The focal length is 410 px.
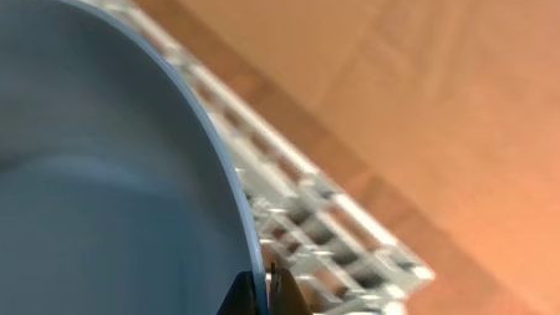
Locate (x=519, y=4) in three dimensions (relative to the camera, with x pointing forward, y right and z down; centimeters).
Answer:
(35.1, 20.1, -12.9)

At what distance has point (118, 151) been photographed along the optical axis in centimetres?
14.1

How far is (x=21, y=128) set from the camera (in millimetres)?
144

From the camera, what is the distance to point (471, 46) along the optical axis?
393 mm

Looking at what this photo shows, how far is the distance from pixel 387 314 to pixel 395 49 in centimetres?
27.0

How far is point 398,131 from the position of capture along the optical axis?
1.622 ft

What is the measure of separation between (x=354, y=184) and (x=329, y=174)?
0.04 meters

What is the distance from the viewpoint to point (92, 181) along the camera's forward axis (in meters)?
0.14

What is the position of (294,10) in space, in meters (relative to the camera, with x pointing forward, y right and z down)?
(0.488, 0.017, -0.177)

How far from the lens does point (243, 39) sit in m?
0.56

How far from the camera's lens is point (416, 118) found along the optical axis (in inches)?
18.60

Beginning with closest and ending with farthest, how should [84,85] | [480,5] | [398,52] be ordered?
[84,85], [480,5], [398,52]

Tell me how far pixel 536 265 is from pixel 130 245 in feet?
1.64

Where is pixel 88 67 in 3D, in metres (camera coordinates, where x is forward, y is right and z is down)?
(0.129, -0.063, -0.030)

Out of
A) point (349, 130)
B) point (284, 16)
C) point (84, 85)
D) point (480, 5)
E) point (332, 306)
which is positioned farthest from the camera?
point (349, 130)

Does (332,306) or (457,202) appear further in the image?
(457,202)

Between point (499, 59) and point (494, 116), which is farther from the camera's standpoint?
point (494, 116)

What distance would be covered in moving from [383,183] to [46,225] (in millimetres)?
456

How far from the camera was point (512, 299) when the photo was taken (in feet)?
1.70

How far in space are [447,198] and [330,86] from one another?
199mm

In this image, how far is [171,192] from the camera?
13.7 cm

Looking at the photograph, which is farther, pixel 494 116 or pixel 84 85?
pixel 494 116

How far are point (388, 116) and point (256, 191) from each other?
19.5 centimetres
